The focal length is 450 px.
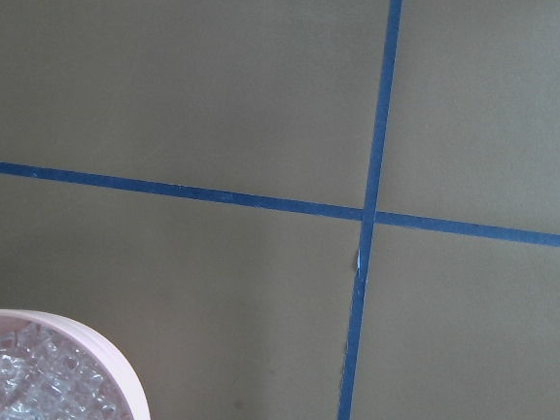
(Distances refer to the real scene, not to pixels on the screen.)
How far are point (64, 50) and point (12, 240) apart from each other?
0.567 feet

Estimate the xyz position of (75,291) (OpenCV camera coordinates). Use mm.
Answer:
(-175, 69, 386)

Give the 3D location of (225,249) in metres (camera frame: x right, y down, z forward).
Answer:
(-0.047, 0.033, 0.383)

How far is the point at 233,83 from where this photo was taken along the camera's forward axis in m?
0.386

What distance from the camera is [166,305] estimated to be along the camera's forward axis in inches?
15.07

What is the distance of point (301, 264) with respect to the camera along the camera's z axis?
0.380m

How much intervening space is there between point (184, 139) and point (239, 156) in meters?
0.050

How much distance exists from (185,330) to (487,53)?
347mm

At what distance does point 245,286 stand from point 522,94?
0.284 meters

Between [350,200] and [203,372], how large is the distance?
0.623ft

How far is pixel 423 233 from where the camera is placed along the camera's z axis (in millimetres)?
377

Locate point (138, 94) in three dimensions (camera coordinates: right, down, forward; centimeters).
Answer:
(-12.3, -10.0, 38.9)

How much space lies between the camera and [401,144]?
379 millimetres

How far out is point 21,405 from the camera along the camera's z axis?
33.7 cm

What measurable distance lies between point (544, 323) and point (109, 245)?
37.0 cm

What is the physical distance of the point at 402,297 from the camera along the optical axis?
376 millimetres

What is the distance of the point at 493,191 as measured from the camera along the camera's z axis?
0.376 meters

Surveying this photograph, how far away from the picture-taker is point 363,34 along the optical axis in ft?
1.256
